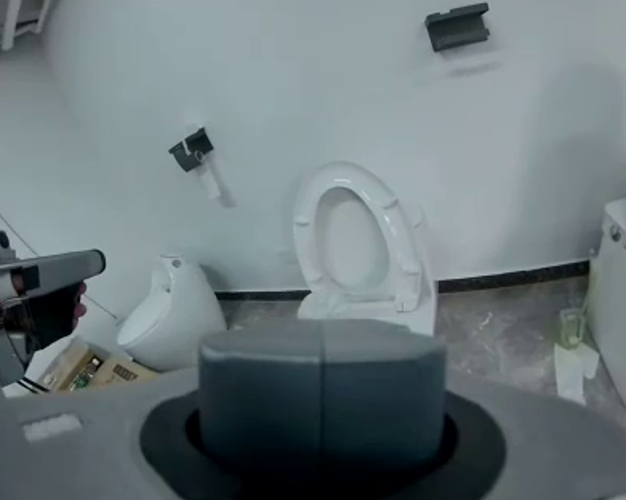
Input: Please identify which of the spot at (229, 141) and the spot at (180, 268) is nearest the camera.
Output: the spot at (229, 141)
Input: Is the spot at (391, 56) nearer than 1 m to the camera or not? True or false?
Output: true
Input: Seen from the camera, which is farther off, the spot at (405, 276) or the spot at (489, 255)?
Output: the spot at (489, 255)
Input: How far off is the spot at (132, 245) from whoever took this picture (m)?
Output: 1.614 m
Input: How far off is the spot at (186, 48) from whoever took this picture (m)?
Output: 0.753 m
